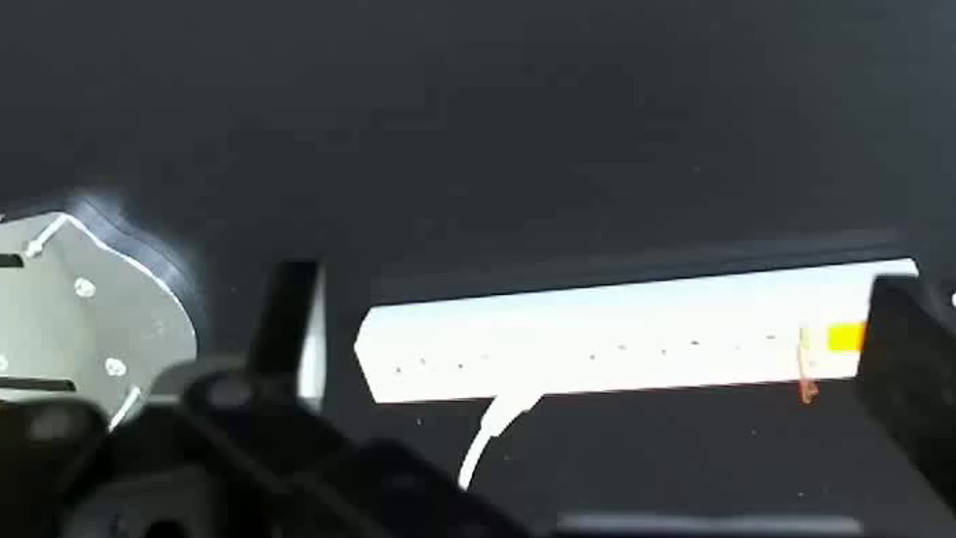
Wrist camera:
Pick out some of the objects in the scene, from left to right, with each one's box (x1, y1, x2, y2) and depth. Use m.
white power strip: [355, 259, 916, 404], 0.548 m
white cable: [458, 391, 542, 490], 0.602 m

